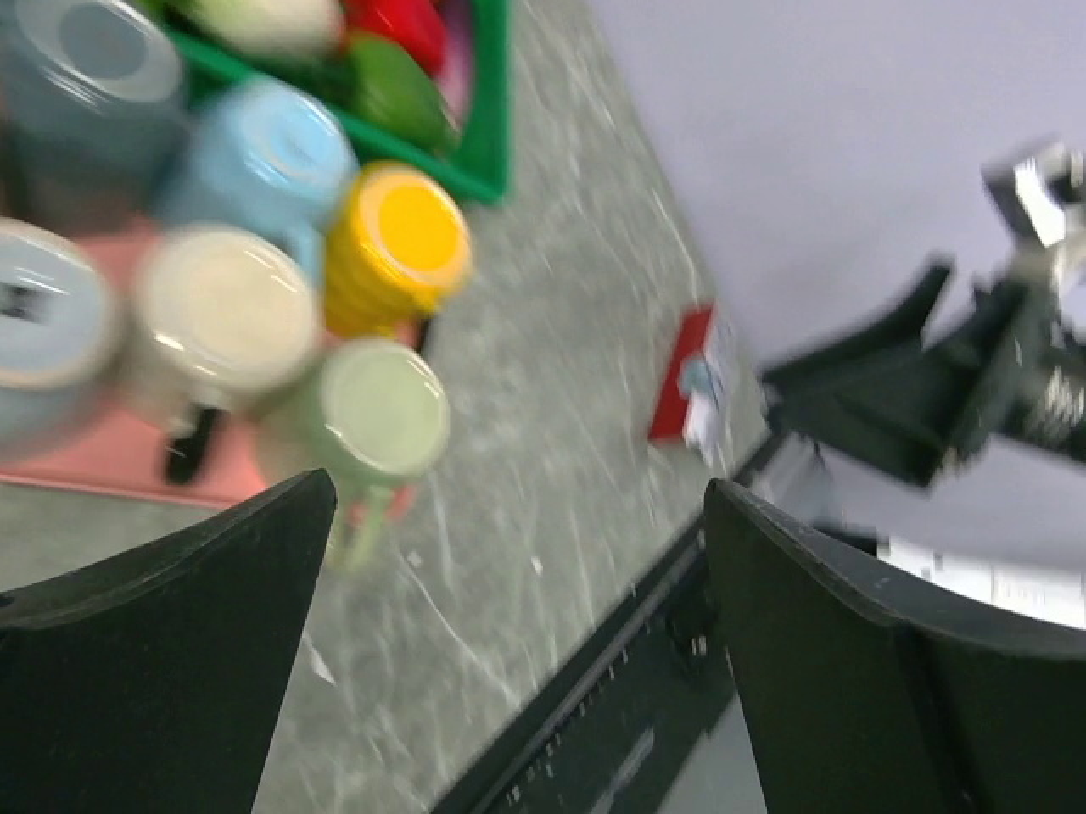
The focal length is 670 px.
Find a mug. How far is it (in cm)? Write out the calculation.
Location: (265, 168)
Edges: (244, 228), (298, 93)
Size in pixels = sqrt((298 - 244)^2 + (228 - 93)^2) = 145 px
True size: about 7.2 cm
Distance = focal length * true size / size in pixels = 670 * 7.2 / 145 = 33.3 cm
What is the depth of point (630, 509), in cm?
59.5
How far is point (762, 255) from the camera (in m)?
0.790
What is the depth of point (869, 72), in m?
0.653
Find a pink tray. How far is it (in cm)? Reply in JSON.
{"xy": [114, 458], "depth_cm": 33.6}
